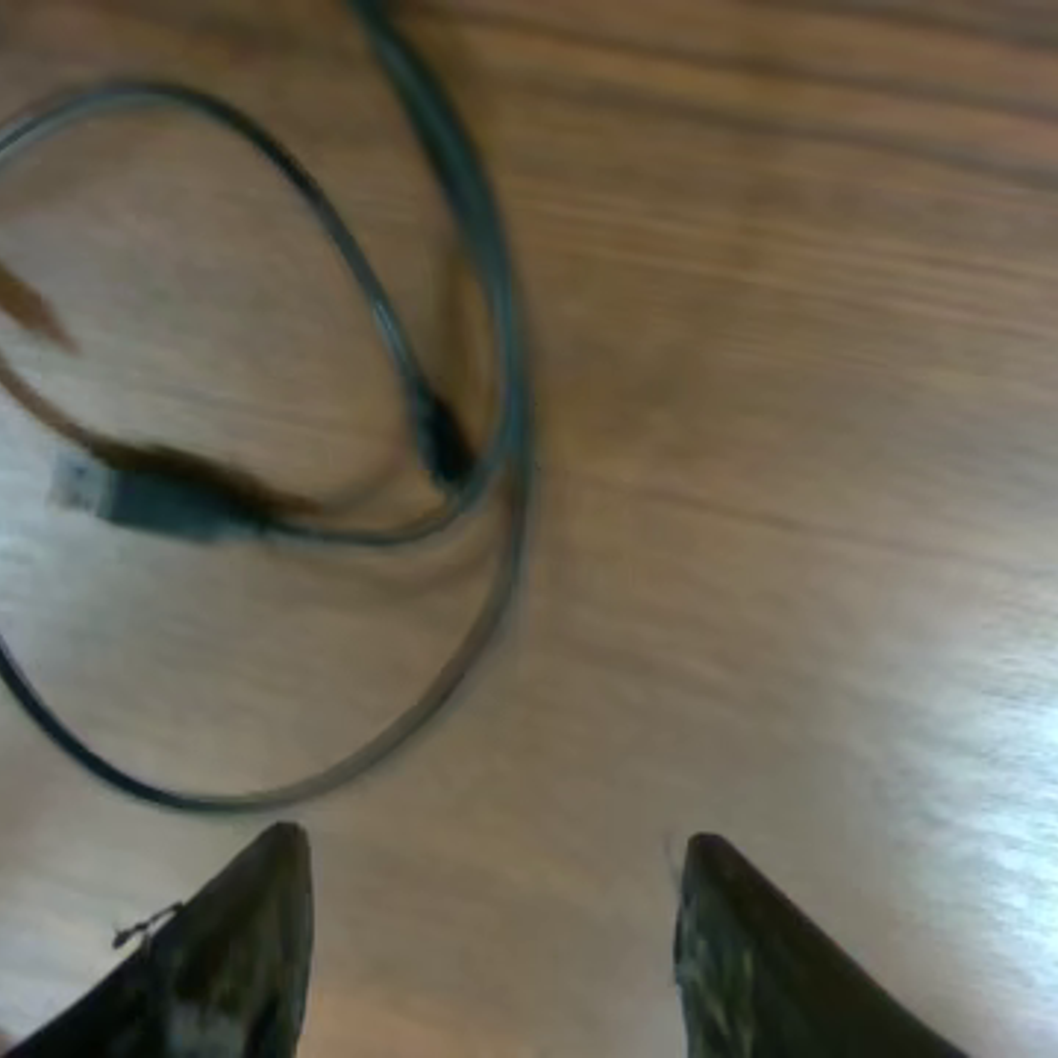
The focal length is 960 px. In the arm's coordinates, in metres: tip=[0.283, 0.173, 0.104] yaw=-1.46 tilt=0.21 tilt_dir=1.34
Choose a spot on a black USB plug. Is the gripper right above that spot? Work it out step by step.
Black USB plug: pixel (148, 489)
Where the gripper would land: (613, 507)
Gap right in the picture ≈ -0.105 m
Gap up in the picture ≈ -0.002 m
Picture right, in the arm's axes = (cos(yaw), sin(yaw)) = (cos(-1.46), sin(-1.46)) = (0.111, -0.994)
Picture up, in the arm's axes = (-sin(yaw), cos(yaw)) = (0.994, 0.111)
Move = gap right × picture right + gap up × picture up = -0.105 × (0.111, -0.994) + (-0.002) × (0.994, 0.111) = (-0.014, 0.104) m
Goal = tip + move = (0.283, 0.173) + (-0.014, 0.104) = (0.269, 0.277) m
Distance to move = √((-0.014)² + 0.104²) = 0.105 m
Lined up (within 0.02 m)? 0.105 ≥ 0.02, so no
